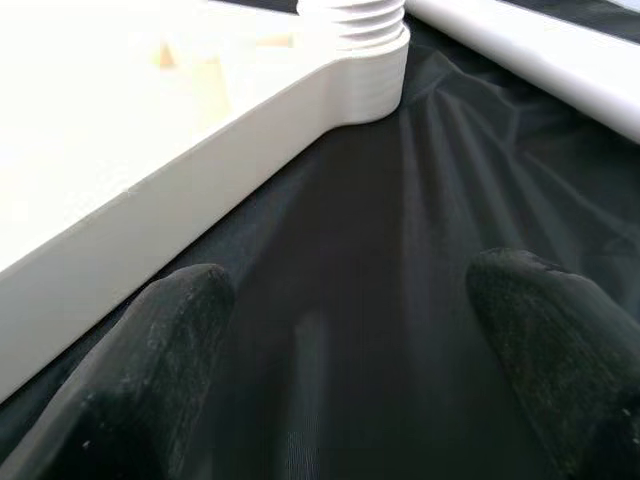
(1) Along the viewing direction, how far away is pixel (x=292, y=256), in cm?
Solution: 14.1 cm
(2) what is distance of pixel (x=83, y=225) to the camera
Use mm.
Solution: 100 mm
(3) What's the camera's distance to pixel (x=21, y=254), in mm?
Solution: 93 mm
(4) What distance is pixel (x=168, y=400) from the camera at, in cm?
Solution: 6.2 cm
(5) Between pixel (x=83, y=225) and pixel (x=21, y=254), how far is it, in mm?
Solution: 14 mm
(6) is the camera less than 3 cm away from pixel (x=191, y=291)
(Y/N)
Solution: N
